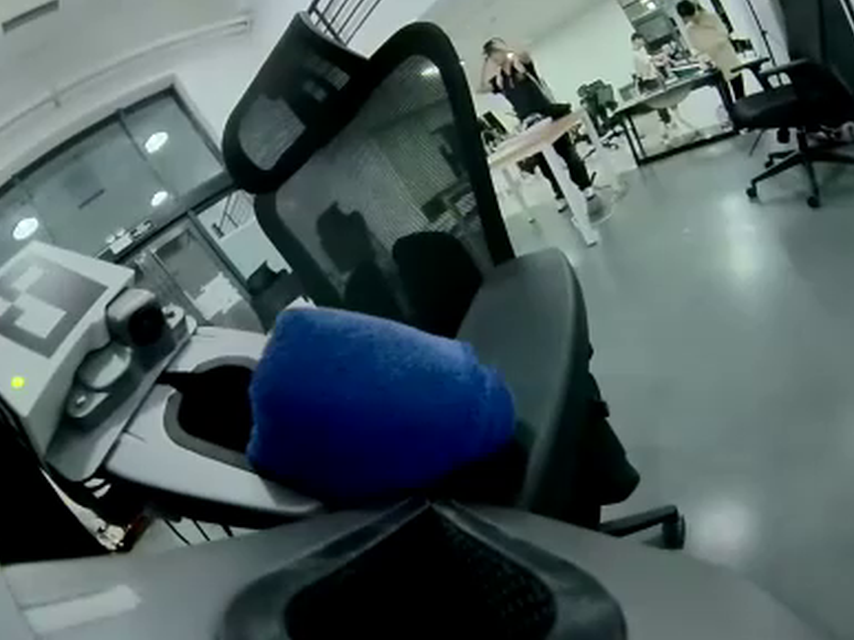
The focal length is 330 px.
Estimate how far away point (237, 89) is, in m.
3.833
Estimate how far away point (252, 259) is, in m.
4.299
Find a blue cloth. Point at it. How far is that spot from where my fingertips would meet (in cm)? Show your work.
Where the fingertips would meet: at (415, 491), depth: about 10.7 cm
Blue cloth: at (369, 407), depth: about 9.4 cm
Forward = object depth - fingertip depth = 9.4 - 10.7 = -1.3 cm
Right of the fingertips: about -1.2 cm
Down from the fingertips: about -3.2 cm
Total distance = sqrt(forward^2 + right^2 + down^2) = sqrt((-1.3)^2 + (-1.2)^2 + (-3.2)^2) = 3.7 cm
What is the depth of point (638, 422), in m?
0.938
